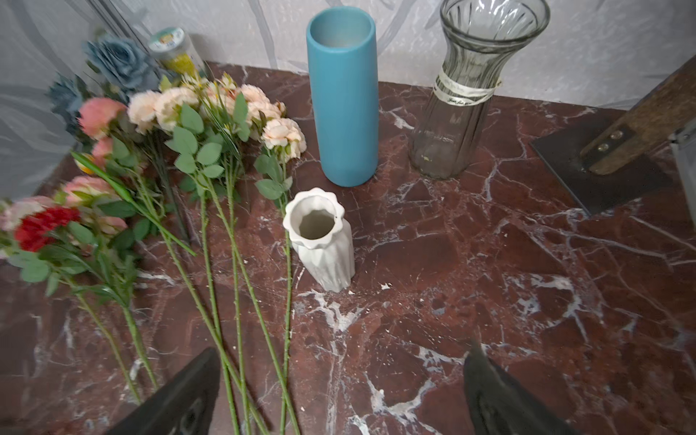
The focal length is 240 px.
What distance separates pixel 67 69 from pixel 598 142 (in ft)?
3.41

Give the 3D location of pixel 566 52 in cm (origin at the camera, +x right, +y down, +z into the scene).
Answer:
(38.7, -26.6, 41.6)

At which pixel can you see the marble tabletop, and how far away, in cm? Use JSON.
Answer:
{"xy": [490, 263], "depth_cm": 35.4}

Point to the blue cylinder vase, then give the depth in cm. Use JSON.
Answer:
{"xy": [343, 102], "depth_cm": 28.1}

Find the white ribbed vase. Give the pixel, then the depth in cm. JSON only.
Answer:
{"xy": [319, 241], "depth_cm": 19.5}

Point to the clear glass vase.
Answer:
[463,95]

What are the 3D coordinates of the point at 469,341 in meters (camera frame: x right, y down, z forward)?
(0.169, 0.148, 0.317)

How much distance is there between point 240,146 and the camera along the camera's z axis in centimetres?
48.2

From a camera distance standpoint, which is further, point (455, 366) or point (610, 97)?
point (610, 97)

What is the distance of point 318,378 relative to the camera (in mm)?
316

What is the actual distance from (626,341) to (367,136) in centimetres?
40.4

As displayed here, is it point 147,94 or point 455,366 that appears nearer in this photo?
point 455,366

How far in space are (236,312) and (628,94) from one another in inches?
29.41

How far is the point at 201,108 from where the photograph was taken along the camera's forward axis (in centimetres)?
43.1

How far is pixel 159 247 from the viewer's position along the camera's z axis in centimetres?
41.3

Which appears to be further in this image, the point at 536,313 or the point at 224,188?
the point at 224,188

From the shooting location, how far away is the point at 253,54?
58.5 centimetres

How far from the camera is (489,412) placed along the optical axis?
3.16 inches

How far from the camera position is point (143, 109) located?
0.42 metres

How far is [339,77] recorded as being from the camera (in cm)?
25.5

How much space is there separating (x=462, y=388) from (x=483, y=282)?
0.428 ft
